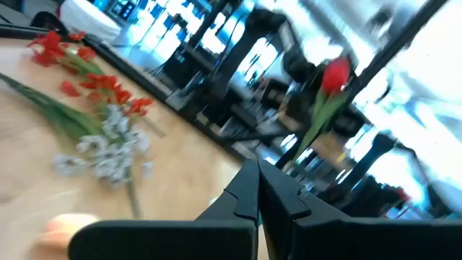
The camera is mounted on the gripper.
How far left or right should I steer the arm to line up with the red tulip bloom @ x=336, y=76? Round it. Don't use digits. Right: seventeen centimetres.
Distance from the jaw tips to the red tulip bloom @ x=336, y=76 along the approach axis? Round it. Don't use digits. Thirty-three centimetres.
